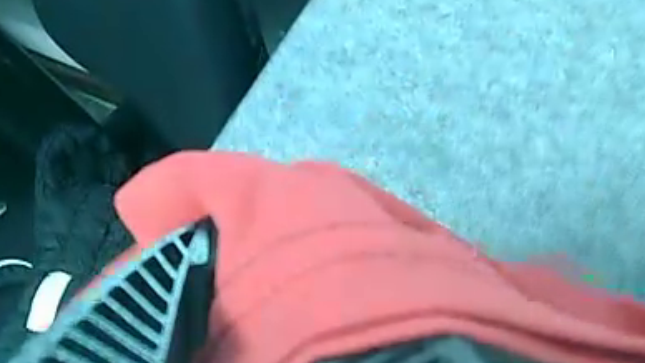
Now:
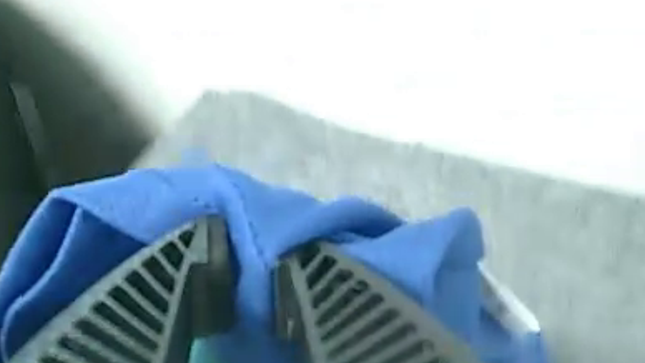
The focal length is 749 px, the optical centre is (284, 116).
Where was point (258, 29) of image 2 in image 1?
out of view
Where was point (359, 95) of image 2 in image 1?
out of view
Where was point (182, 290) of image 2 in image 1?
on the gripper
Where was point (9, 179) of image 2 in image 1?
out of view
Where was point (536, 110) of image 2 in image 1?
out of view
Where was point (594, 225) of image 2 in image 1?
out of view
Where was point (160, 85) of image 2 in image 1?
out of view
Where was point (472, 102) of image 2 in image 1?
out of view
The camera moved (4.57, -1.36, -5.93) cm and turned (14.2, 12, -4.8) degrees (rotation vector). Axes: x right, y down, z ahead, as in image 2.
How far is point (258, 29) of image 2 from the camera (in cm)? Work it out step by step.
Same point in image 1: out of view, so can't triangulate
Estimated depth ≈ 57.5 cm
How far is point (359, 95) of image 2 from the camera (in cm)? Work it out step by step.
Same point in image 1: out of view, so can't triangulate
Estimated depth ≈ 56.9 cm
